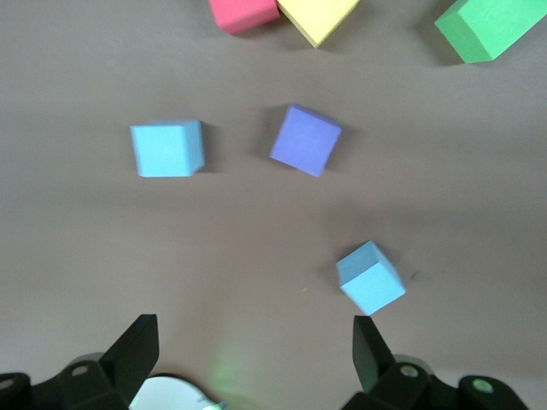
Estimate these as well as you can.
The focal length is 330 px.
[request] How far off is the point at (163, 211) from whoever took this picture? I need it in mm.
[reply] It's roughly 475 mm from the lens.
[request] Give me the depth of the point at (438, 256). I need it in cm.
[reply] That's 46.9 cm.
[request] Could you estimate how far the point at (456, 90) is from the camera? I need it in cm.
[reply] Close to 39.1 cm.
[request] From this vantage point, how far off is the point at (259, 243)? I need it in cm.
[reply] 48.3 cm or so.
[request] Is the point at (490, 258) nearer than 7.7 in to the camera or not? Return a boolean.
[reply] false
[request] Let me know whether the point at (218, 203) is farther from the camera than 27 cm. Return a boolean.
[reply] true
